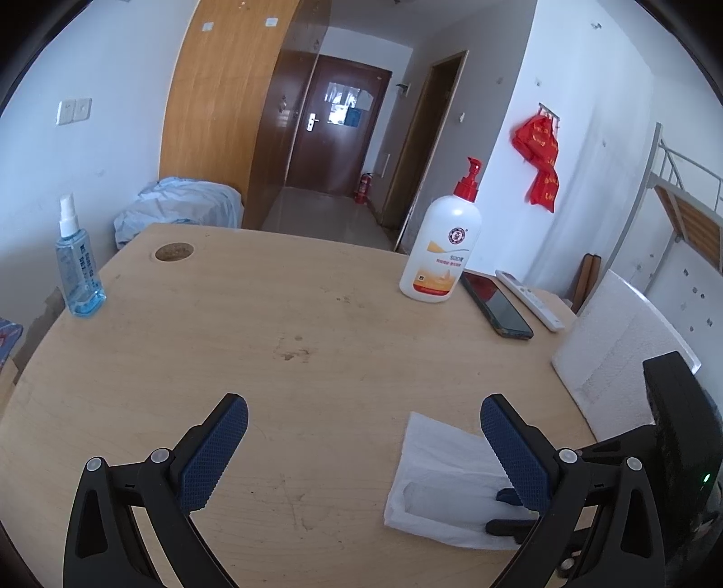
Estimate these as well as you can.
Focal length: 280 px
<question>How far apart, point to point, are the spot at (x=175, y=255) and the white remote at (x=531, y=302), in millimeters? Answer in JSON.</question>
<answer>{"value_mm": 594}</answer>
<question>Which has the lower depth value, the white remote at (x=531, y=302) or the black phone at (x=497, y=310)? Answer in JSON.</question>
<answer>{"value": "black phone"}</answer>
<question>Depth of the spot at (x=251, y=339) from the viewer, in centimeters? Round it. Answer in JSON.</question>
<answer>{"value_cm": 24}</answer>
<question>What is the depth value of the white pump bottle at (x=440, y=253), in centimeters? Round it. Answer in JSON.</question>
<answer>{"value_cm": 33}</answer>
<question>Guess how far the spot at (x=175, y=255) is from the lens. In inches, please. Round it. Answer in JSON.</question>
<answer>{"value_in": 12}</answer>
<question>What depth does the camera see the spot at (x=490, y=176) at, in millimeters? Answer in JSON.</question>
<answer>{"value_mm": 1365}</answer>
